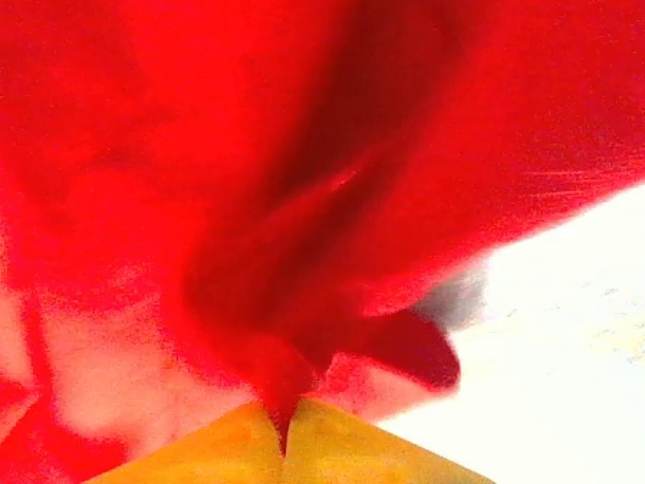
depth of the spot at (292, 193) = 5 inches.
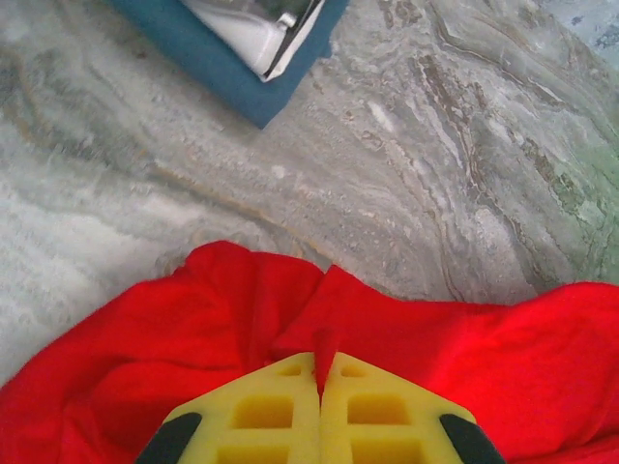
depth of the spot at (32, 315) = 8 inches.
